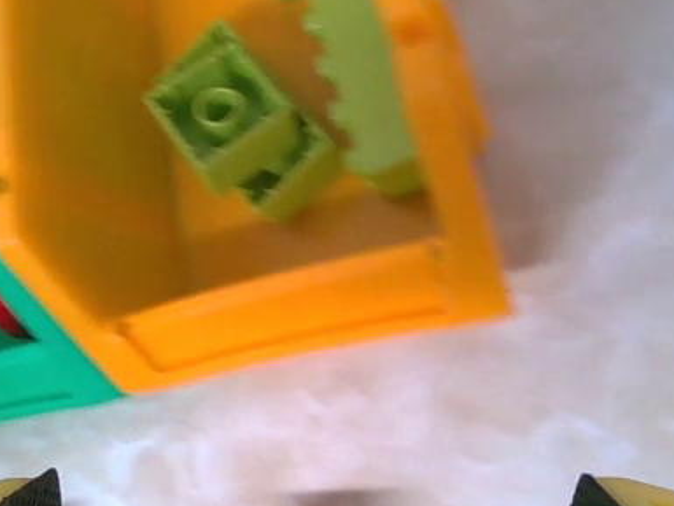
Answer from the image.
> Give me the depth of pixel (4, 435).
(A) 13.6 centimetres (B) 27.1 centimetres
B
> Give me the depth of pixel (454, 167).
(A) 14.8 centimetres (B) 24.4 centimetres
A
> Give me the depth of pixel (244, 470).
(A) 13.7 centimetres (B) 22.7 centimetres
B
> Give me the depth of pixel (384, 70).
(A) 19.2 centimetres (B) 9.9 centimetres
A
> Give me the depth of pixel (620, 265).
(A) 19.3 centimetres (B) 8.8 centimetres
A
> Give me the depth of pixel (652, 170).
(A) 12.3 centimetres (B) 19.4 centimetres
B
